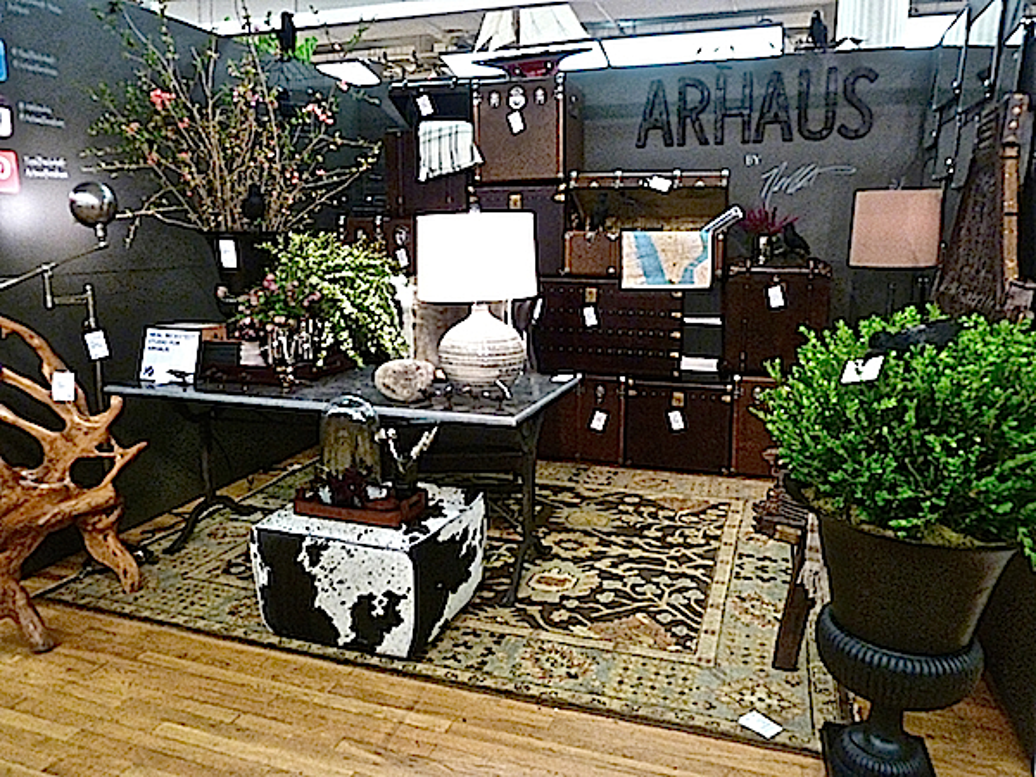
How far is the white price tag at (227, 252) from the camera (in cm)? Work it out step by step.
Opposite edges: (226, 238), (229, 270)
Physical span ≈ 13.7 cm
Apparent span = sqrt((229 - 226)^2 + (270 - 238)^2) = 32 px
Focal length ≈ 750 px
Depth = focal length * physical span / apparent span = 750 * 13.7 / 32 = 321.1 cm
